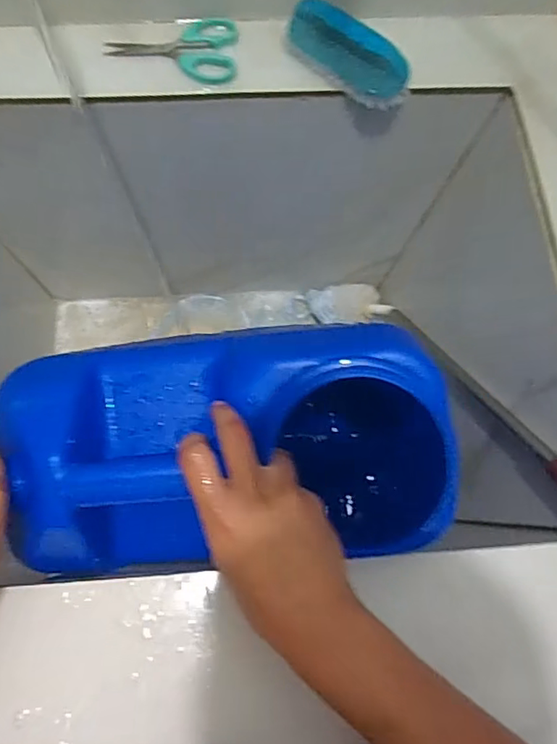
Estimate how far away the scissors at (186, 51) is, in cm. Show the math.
Edges: (104, 43), (236, 43)
Actual size across the view ≈ 12.3 cm
Size in pixels = 236 - 104 = 132 px
Focal length ≈ 550 px
Distance = focal length * actual size / size in pixels = 550 * 12.3 / 132 = 51.2 cm
